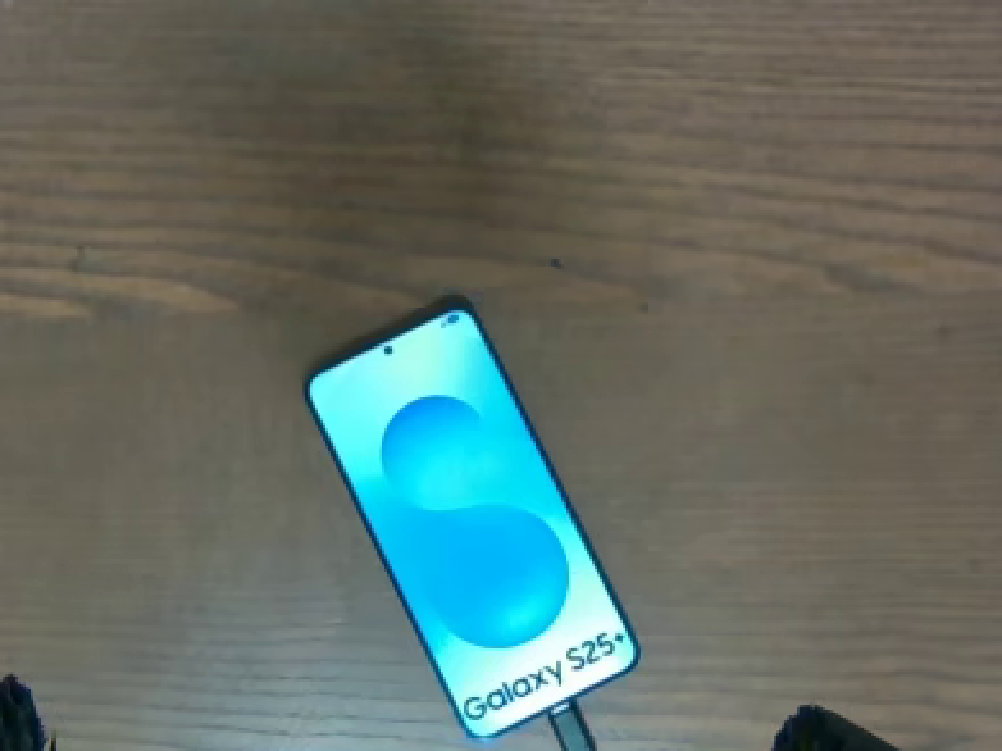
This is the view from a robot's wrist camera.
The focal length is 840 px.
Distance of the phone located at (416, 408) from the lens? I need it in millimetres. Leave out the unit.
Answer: 327
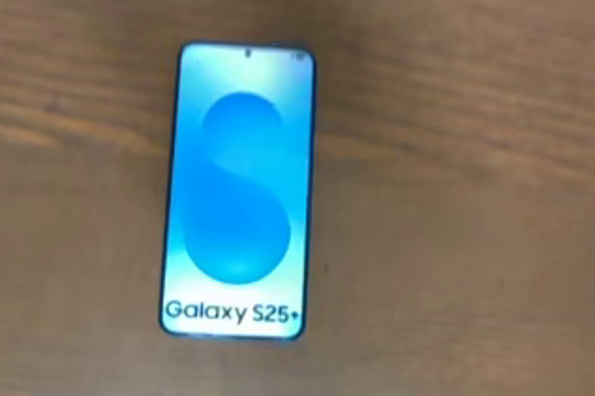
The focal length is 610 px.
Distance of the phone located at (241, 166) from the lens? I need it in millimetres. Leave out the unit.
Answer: 321
